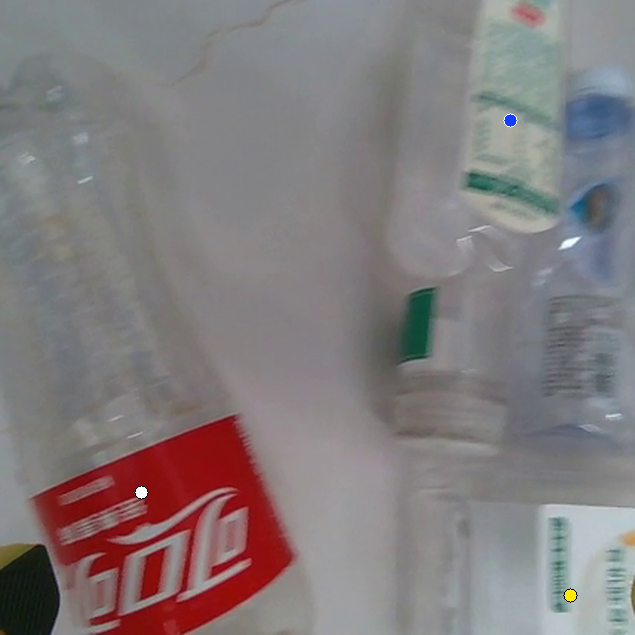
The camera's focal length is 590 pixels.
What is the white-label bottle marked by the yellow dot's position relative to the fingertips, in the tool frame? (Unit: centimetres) Right: 7.4 centimeters, down: 7.8 centimeters and forward: 6.6 centimeters.
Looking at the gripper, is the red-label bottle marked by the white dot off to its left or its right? Left.
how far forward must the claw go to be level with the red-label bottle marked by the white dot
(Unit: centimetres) 4.3 centimeters.
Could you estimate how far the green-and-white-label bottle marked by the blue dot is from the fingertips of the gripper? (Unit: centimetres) 17.5 centimeters.
